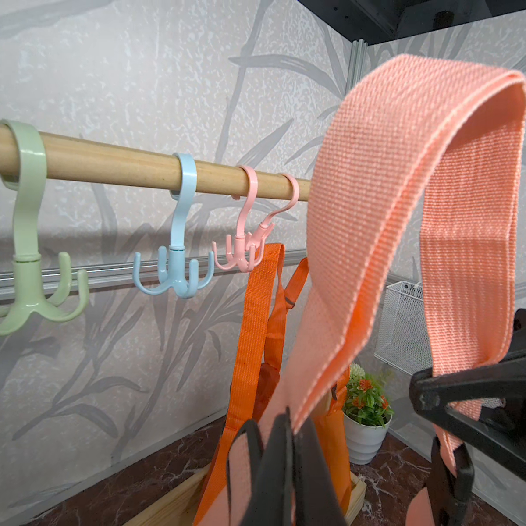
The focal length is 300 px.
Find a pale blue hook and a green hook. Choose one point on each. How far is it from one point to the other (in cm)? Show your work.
Pale blue hook: pixel (172, 256), depth ≈ 29.0 cm
Green hook: pixel (31, 302), depth ≈ 21.1 cm
Difference in the image plane ≈ 7.5 cm
Depth difference = 29.0 - 21.1 = 7.9 cm
Total distance = √(difference in the image plane² + depth difference²) = √(7.5² + 7.9²) = 10.9 cm
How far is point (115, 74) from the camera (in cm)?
46.5
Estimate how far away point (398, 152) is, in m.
0.072
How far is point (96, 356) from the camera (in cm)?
54.8
